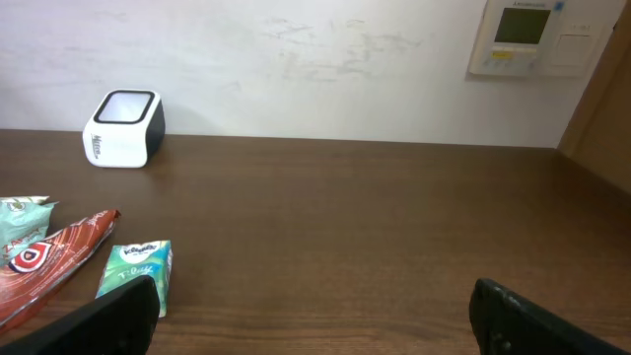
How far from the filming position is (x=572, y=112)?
0.64 m

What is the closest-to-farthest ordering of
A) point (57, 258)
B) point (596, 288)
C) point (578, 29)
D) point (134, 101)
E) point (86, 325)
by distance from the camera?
point (86, 325)
point (57, 258)
point (596, 288)
point (134, 101)
point (578, 29)

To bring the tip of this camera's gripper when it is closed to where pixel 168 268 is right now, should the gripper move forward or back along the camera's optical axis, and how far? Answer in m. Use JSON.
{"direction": "forward", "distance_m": 0.198}

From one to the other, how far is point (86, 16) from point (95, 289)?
0.45 m

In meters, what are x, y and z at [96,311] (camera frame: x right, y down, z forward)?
(-0.048, 0.030, 0.070)

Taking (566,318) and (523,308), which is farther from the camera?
(566,318)

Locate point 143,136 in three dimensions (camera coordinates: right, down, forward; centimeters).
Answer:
(-25.1, -5.9, 47.2)

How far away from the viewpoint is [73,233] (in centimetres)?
30.6

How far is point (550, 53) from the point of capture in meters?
0.58

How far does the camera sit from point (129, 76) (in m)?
0.56

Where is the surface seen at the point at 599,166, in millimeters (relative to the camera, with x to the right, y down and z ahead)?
(539, -19, 595)

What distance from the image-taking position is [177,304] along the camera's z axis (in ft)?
0.93

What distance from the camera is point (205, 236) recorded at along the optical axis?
14.40 inches

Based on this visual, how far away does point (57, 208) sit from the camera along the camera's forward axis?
1.291ft

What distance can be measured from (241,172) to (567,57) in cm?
62.4

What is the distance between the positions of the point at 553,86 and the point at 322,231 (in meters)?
0.56

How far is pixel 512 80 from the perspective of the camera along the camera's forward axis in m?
0.60

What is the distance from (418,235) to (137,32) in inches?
21.24

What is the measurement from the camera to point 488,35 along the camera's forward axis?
55.6 centimetres

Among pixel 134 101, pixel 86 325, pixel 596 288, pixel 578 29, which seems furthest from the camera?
pixel 578 29

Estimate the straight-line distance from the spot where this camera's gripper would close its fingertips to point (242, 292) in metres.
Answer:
0.23

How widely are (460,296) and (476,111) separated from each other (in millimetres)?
439

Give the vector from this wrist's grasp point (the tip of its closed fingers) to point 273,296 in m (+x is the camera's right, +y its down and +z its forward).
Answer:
(-0.036, 0.077, 0.203)

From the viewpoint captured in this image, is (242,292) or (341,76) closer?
(242,292)

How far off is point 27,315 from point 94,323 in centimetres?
27.9

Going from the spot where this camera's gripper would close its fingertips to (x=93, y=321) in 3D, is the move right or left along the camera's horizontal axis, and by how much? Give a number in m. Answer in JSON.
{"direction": "left", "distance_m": 0.047}

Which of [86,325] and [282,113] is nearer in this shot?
[86,325]
